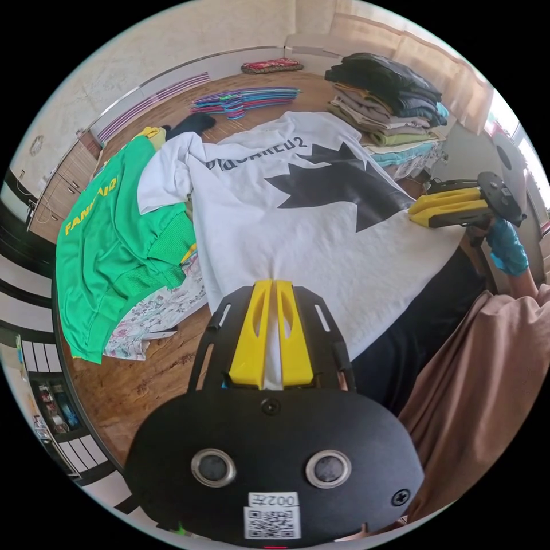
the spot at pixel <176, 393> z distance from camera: 86.0 cm
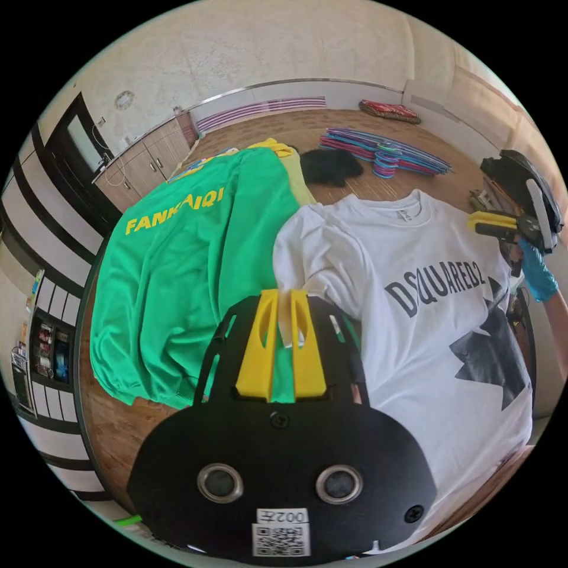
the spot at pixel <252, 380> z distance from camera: 6.3 cm
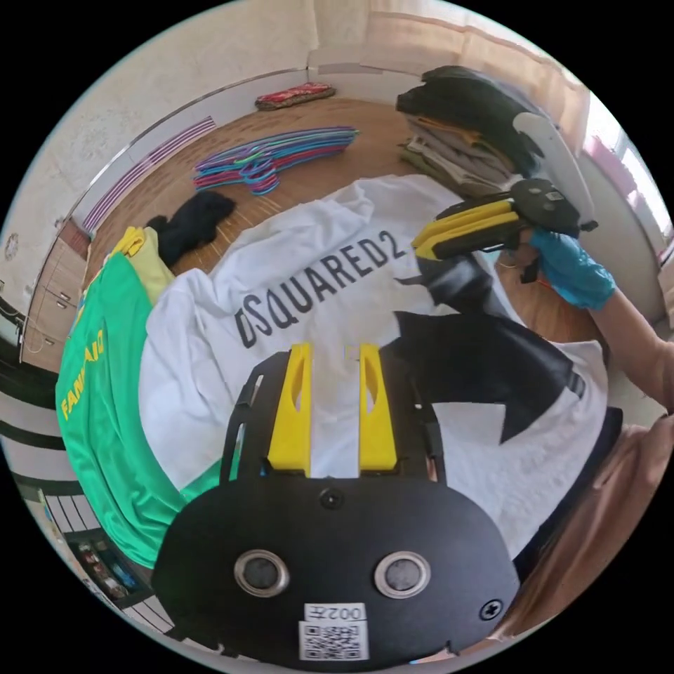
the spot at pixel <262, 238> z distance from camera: 28.8 cm
